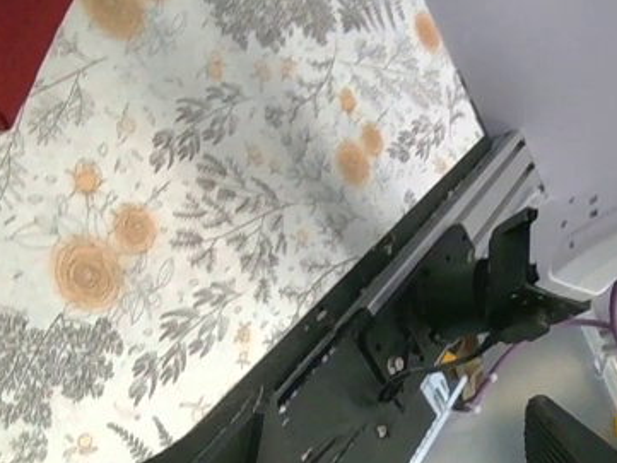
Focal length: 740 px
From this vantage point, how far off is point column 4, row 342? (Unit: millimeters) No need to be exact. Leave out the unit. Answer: 379
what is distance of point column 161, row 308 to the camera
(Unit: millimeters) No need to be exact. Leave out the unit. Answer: 449
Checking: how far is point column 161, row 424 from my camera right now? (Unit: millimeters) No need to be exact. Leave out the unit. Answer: 427
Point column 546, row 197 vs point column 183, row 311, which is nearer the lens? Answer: point column 183, row 311
